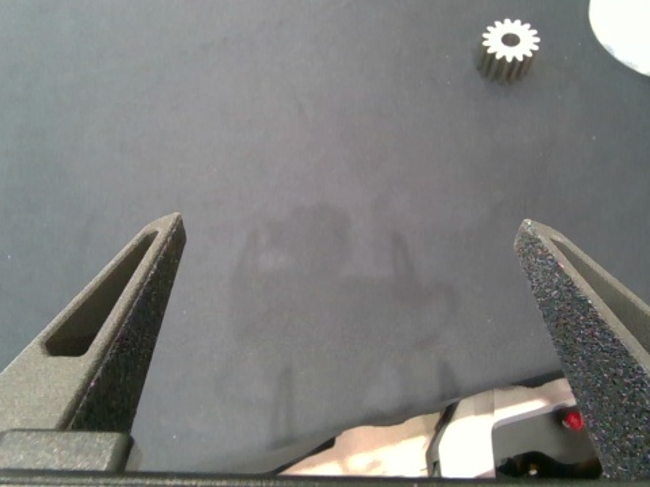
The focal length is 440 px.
Q1. Any idea how far the spot at pixel <96, 357> is from the disc at <639, 33>? Answer in m. Number only.
A1. 0.449

Q2. Any idea how far the spot at pixel <569, 64> is from the spot at pixel <244, 227>? Answer in m. Number only.
A2. 0.294

Q3. Any idea how far the spot at pixel <109, 340> is from the spot at pixel <344, 382>? Answer in m. Number only.
A3. 0.230

Q4. Any idea how far the spot at pixel <210, 387> is from the spot at pixel <474, 307>? Answer in m. Number only.
A4. 0.186

Q5. In terms of depth, which comes first from the camera: the disc at <639, 33> or the spot at pixel <474, 307>?
A5. spot at pixel <474, 307>

Q6. Estimate the camera's range to the spot at pixel <109, 340>. Answer in m. Number only.
A6. 0.078

Q7. Tell me the distance between the camera and the spot at pixel <244, 227>. Answer in m. Number only.
A7. 0.333

Q8. Let me know the depth of the spot at pixel <96, 357>. Answer in m. Number only.
A8. 0.074

